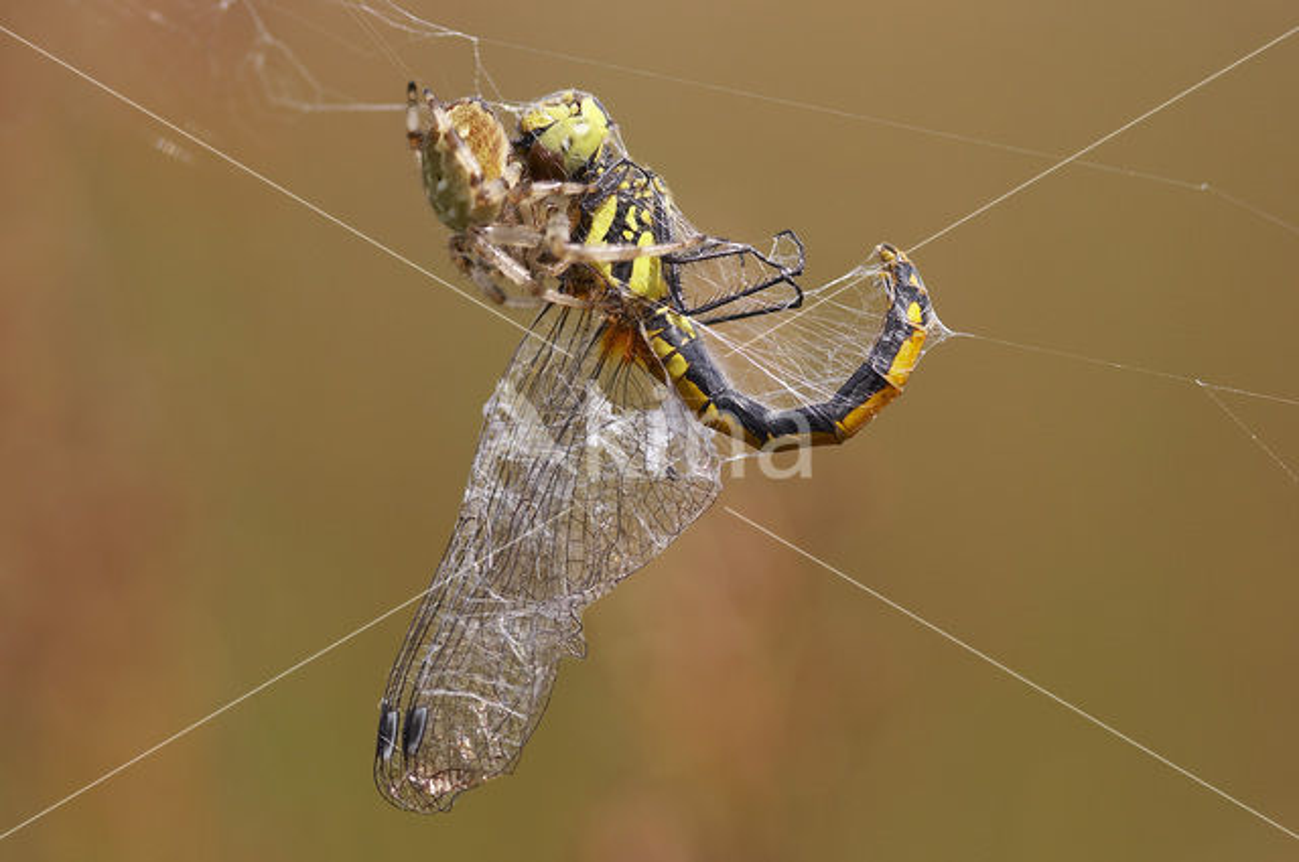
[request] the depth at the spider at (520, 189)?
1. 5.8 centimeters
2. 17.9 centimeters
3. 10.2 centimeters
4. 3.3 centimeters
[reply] 1. 5.8 centimeters
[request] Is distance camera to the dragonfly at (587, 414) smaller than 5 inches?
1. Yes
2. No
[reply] 1. Yes
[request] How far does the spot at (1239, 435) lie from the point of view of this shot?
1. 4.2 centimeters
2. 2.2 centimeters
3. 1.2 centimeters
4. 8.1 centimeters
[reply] 4. 8.1 centimeters
